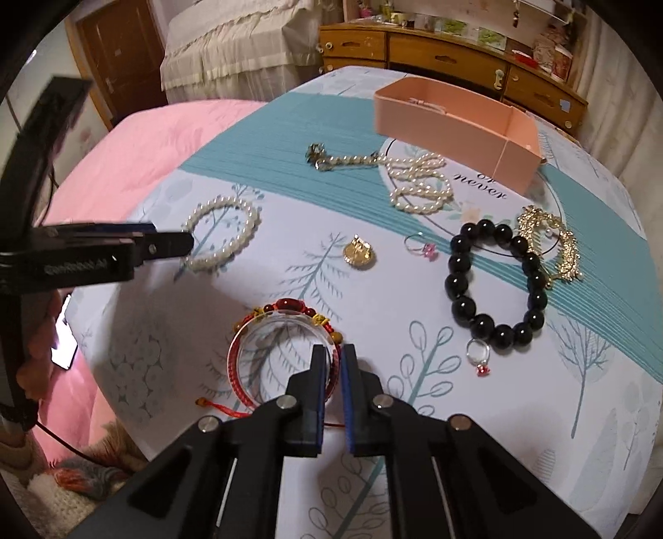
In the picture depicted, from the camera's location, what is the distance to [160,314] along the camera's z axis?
157mm

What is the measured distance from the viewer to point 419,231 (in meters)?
0.17

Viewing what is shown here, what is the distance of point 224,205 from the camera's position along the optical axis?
202 mm

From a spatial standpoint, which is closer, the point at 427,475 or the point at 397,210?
the point at 427,475

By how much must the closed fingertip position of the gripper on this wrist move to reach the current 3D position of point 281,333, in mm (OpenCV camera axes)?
(-31, -9, 15)

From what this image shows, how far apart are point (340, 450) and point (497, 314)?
12.3 cm

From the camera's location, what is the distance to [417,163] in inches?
7.89

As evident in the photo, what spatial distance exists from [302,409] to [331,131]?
272mm

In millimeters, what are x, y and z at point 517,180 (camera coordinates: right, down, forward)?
(173, -98, 175)

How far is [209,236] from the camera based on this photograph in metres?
0.19

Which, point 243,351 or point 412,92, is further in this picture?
point 412,92

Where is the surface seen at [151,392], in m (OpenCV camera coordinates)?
(-0.123, 0.073, 0.129)

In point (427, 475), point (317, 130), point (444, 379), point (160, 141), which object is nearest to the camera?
point (427, 475)

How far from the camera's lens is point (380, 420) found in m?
0.07

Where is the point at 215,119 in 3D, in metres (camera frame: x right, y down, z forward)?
(-0.353, -0.503, 0.584)

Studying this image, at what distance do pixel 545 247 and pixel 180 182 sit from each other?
370 millimetres

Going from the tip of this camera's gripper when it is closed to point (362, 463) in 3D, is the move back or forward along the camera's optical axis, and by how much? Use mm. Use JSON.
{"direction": "back", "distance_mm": 23}

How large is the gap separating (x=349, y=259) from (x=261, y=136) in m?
0.21

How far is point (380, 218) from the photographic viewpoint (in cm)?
17.7

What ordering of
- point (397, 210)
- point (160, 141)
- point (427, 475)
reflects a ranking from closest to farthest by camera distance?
1. point (427, 475)
2. point (397, 210)
3. point (160, 141)

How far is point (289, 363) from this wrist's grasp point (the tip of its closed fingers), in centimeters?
2.7

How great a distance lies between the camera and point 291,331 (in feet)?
0.47

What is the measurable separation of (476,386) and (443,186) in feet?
0.53

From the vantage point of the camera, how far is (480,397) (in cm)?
11.5

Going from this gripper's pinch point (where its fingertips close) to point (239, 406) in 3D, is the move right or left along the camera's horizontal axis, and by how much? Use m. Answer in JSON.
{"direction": "left", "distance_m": 0.054}

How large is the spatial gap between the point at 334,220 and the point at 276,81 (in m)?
1.33

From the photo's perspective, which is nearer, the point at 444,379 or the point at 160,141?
the point at 444,379
